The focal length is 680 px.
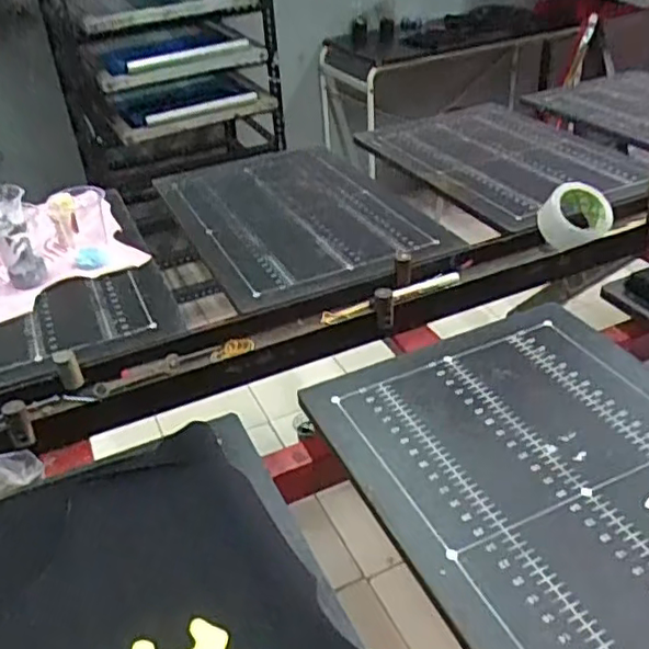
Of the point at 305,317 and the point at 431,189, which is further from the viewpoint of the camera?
the point at 431,189

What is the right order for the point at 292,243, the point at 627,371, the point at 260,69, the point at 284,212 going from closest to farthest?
the point at 627,371, the point at 292,243, the point at 284,212, the point at 260,69

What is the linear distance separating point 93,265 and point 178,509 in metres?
0.646

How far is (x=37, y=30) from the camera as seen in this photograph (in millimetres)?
2390

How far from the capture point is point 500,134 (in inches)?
63.47

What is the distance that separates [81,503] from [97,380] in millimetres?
268

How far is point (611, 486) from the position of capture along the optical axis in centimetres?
70.5

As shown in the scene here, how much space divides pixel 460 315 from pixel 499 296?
7.1cm

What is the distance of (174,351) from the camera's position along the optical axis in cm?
94.2

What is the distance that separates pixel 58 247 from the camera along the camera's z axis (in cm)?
126.1

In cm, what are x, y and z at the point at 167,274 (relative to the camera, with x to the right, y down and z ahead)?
(-62.8, -19.9, 273.3)

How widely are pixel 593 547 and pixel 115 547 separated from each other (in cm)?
44.7

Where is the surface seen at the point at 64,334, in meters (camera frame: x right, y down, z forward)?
(-0.392, 0.016, 1.031)

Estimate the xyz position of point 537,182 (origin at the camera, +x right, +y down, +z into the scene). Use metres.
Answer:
(0.416, -0.277, 1.334)

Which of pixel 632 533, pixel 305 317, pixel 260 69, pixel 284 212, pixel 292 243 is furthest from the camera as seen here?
pixel 260 69

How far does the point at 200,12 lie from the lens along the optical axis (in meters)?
2.025

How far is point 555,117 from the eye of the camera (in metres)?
1.787

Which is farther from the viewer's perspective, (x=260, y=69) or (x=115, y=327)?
(x=260, y=69)

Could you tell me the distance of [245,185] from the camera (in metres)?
1.421

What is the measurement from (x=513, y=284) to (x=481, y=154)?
1.894ft

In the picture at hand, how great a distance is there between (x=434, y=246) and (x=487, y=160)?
16.92 inches

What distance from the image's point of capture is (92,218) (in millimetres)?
1251

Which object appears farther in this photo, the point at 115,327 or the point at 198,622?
the point at 115,327
